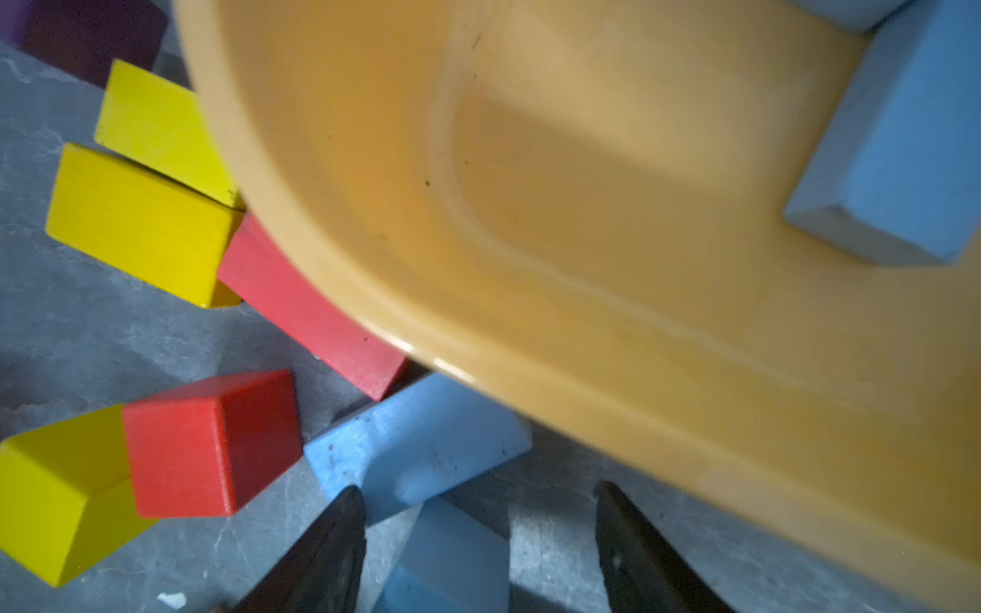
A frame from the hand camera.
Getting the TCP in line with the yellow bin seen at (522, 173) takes 0.4 inches right and 3.0 inches up.
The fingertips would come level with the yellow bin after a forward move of 1.6 inches.
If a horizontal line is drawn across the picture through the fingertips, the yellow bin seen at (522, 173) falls above it.
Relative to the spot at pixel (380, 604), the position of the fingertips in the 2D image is higher.
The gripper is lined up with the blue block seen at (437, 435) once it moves 0.5 inches left and 0.6 inches up.
